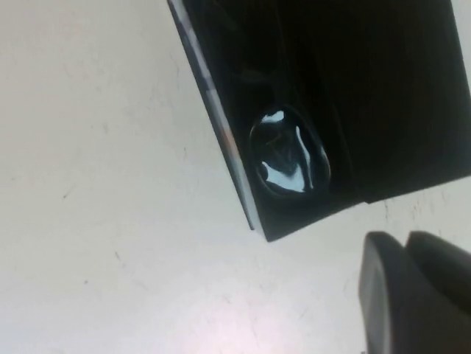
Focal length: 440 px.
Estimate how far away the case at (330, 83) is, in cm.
23.9
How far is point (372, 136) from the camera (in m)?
0.250
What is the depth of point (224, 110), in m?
0.238
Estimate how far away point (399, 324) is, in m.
0.079
